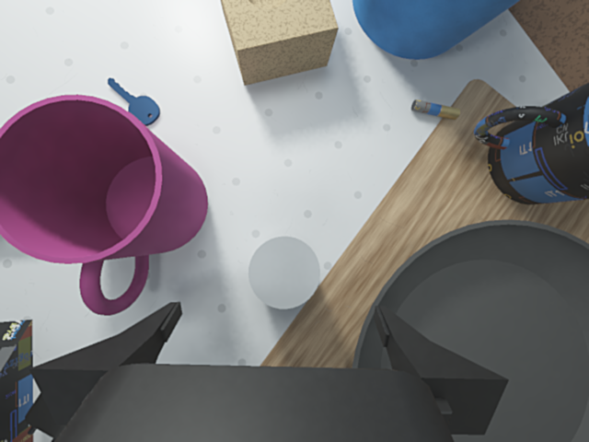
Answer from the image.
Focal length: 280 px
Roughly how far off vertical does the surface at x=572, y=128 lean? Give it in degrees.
0 degrees
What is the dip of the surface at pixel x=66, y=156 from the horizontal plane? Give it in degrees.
90 degrees
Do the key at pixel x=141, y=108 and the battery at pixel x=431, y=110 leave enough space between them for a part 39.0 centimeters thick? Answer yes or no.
no
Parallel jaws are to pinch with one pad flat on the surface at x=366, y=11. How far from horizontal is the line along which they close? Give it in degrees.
12 degrees
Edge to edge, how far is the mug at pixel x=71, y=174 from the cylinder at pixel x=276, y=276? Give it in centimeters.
5.5 centimeters
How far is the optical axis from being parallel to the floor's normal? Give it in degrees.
6 degrees
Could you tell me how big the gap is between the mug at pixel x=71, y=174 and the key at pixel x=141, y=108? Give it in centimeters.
2.7 centimeters
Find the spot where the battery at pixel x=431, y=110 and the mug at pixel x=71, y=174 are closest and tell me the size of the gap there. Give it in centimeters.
20.8 centimeters
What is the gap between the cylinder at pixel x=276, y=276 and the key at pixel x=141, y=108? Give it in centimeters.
14.8 centimeters
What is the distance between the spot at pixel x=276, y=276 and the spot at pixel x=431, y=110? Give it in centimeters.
21.4 centimeters
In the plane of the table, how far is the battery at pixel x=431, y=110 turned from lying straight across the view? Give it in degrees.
10 degrees
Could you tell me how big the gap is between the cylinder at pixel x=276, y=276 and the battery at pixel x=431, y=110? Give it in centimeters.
16.7 centimeters
